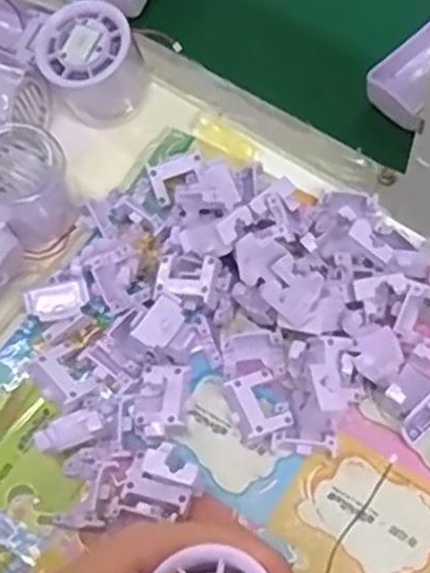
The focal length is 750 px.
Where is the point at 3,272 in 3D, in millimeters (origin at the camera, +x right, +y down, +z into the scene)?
(-120, -7, 438)

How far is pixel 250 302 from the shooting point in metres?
0.419

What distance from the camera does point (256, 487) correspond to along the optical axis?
39.3 centimetres

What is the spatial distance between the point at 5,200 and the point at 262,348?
171mm

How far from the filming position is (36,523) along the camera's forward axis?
39.8 centimetres

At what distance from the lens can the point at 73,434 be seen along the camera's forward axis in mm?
406

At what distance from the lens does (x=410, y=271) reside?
41.9 centimetres

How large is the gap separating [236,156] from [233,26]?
36.0cm

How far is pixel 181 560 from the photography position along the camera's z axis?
31.4cm

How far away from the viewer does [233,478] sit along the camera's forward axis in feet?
1.309

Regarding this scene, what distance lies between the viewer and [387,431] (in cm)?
40.3

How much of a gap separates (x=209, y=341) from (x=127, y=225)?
0.091m

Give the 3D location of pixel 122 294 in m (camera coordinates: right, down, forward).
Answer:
(-0.053, 0.005, 0.436)

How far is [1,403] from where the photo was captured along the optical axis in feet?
1.399

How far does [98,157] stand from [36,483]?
21.1 cm

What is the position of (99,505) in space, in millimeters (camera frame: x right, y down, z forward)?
(-59, 114, 385)
